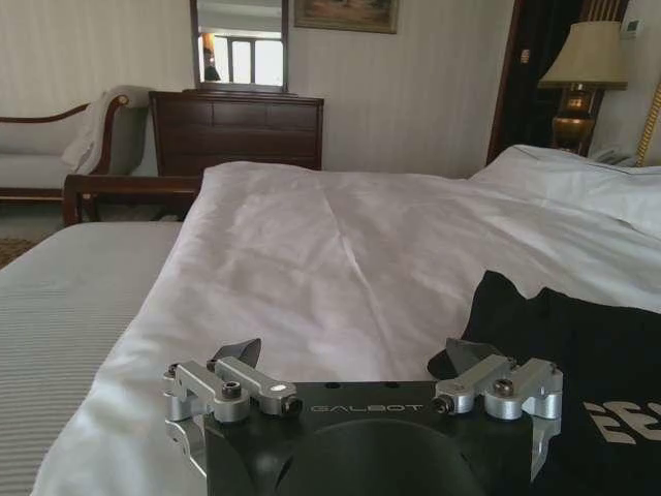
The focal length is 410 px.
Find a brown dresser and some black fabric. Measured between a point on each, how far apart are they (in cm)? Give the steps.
Brown dresser: at (202, 129), depth ≈ 274.9 cm
Black fabric: at (604, 346), depth ≈ 46.5 cm
Difference in the image plane ≈ 152.6 cm
Depth difference = 274.9 − 46.5 = 228.4 cm
Distance = √(difference in the image plane² + depth difference²) = √(152.6² + 228.4²) = 274.7 cm
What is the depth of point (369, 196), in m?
1.097
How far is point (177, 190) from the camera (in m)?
1.405
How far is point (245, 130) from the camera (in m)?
2.797
